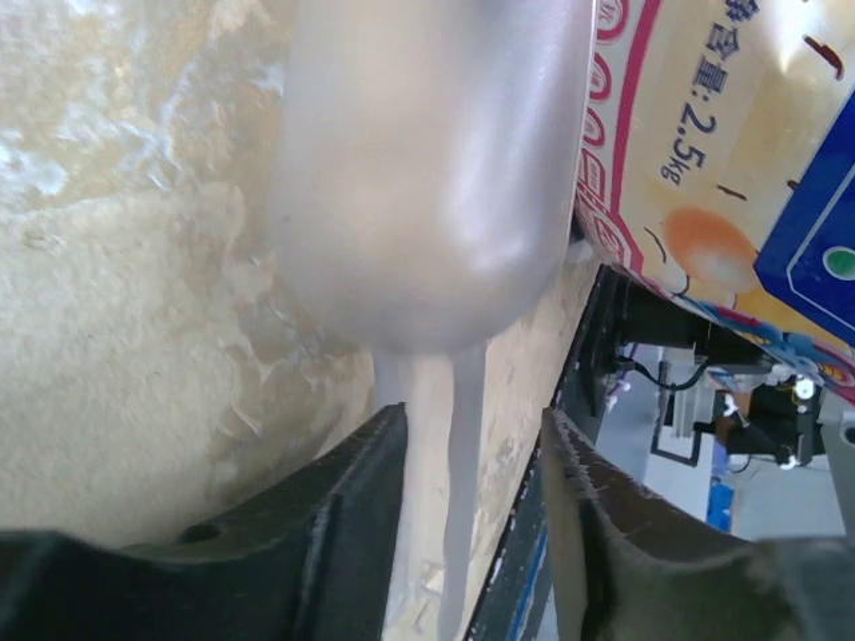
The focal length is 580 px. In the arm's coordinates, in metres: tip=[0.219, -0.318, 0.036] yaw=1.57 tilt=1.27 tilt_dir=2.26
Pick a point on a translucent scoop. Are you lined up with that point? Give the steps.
Translucent scoop: at (437, 86)
Spot straight below the gripper: (362, 403)
Gap right in the image ≈ 0.000 m
Gap up in the image ≈ 0.082 m
Image right, in the arm's axes = (cos(yaw), sin(yaw)) = (cos(1.57), sin(1.57)) = (0.001, 1.000)
Image up, in the arm's axes = (-sin(yaw), cos(yaw)) = (-1.000, 0.001)
Move = gap right · image right + gap up · image up = 0.000 · (0.001, 1.000) + 0.082 · (-1.000, 0.001) = (-0.082, 0.000) m
Target = tip + move = (0.219, -0.318) + (-0.082, 0.000) = (0.137, -0.318) m
Length of the move = √((-0.082)² + 0.000²) = 0.082 m
Lined up (within 0.02 m)? 0.082 ≥ 0.02, so no
